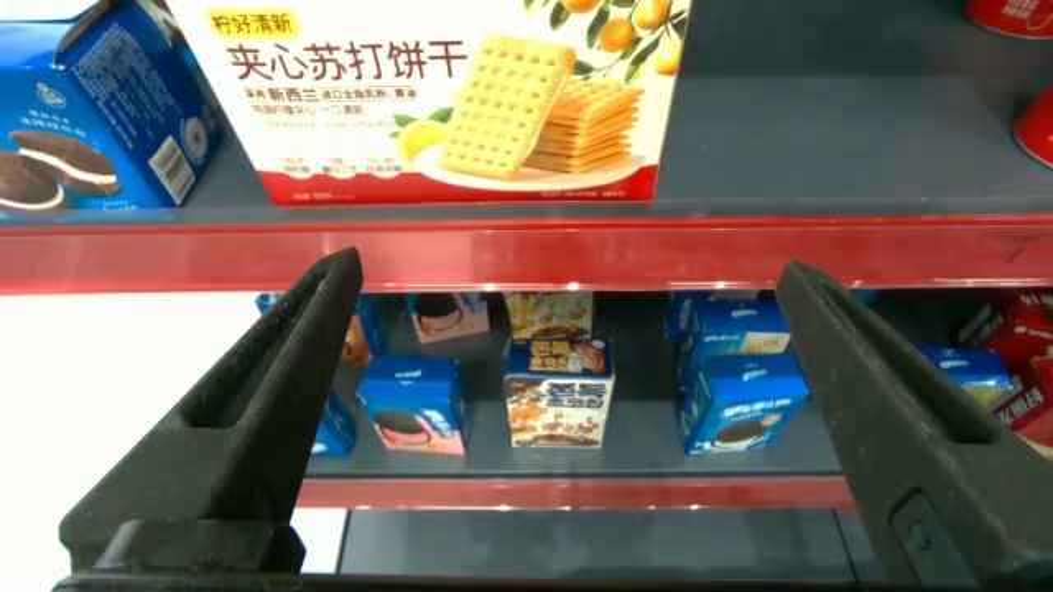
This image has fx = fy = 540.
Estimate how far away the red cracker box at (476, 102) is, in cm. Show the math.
True span: about 20.2 cm
Endpoints: (221, 102), (670, 102)
Apparent span = 670 - 221 = 449 px
Depth = focal length * true span / apparent span = 540 * 20.2 / 449 = 24.3 cm
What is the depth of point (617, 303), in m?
0.75
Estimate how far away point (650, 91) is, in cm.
23.7
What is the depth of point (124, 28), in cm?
25.7
